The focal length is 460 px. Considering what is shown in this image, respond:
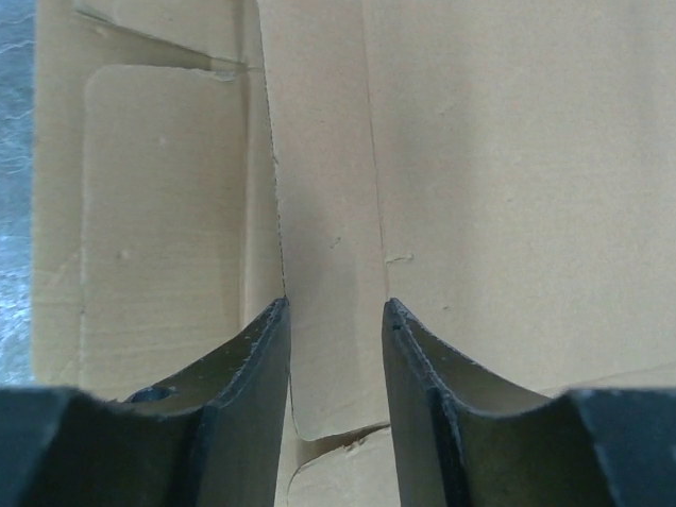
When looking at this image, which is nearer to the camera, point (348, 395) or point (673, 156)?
point (348, 395)

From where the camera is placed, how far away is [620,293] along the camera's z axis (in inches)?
8.92

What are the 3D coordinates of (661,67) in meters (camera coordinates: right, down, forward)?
(0.164, -0.094, 0.230)

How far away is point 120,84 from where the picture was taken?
0.157 m

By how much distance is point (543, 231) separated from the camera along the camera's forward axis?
213 mm

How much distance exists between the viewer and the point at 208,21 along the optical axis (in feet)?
0.553

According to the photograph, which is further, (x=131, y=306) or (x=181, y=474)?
(x=131, y=306)

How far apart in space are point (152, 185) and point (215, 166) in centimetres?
2.3

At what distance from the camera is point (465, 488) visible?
5.8 centimetres

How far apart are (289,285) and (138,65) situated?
0.094 meters

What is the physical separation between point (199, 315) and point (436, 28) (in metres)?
0.153

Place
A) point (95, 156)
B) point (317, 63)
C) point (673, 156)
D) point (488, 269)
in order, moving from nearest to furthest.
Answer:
point (95, 156)
point (317, 63)
point (488, 269)
point (673, 156)

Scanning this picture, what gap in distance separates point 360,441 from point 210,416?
0.146m

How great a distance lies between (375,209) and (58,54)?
12.4cm

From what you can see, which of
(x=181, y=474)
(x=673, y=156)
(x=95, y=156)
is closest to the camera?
(x=181, y=474)

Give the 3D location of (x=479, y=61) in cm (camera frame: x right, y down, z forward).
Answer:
(6.3, -8.5, 20.2)

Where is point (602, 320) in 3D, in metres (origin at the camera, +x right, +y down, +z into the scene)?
(0.130, 0.033, 0.224)

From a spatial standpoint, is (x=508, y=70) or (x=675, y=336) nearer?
(x=508, y=70)

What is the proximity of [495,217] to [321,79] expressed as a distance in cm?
9.7

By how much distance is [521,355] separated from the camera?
0.693 feet

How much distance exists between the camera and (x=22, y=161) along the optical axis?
16.5 centimetres

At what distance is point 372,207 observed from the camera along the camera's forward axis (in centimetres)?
18.8

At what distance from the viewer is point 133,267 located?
0.160 meters
